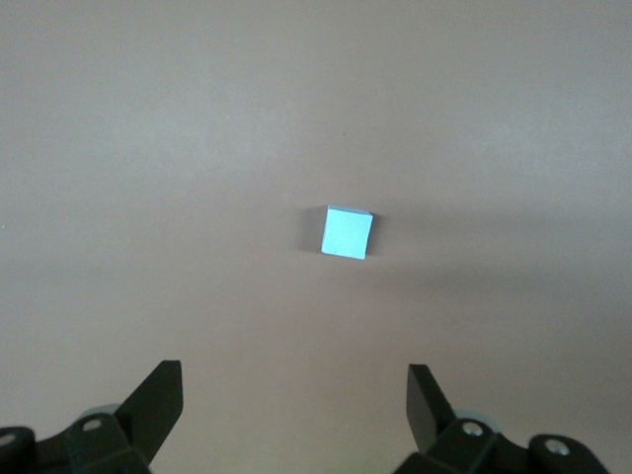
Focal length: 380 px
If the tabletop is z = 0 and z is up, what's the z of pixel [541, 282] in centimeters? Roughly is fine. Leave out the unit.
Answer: 0
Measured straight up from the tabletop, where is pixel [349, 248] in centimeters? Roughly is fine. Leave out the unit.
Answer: 6
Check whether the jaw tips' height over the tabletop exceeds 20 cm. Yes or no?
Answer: Yes
